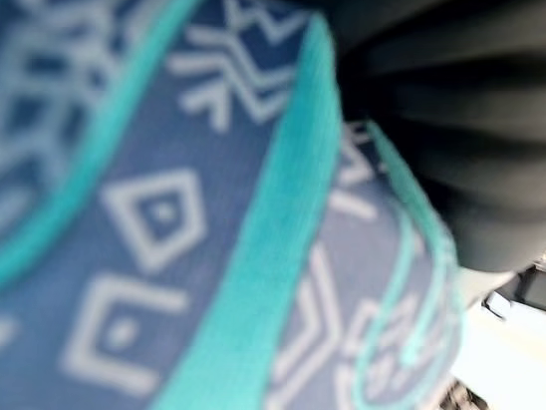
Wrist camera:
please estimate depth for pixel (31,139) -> It's roughly 37 millimetres from the lens.
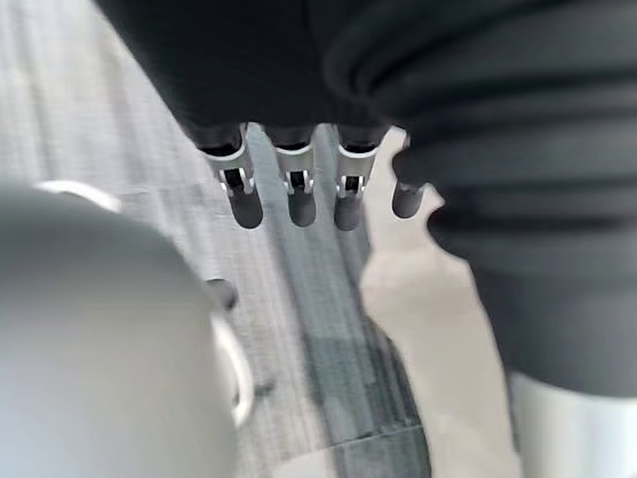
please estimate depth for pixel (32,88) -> It's roughly 501 millimetres from the lens.
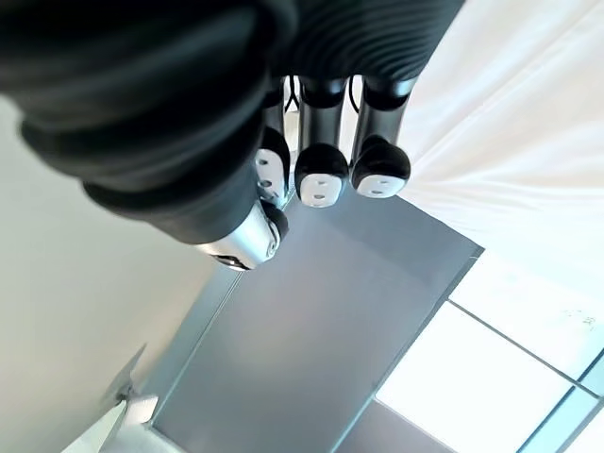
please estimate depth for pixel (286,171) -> It's roughly 119 millimetres from the lens.
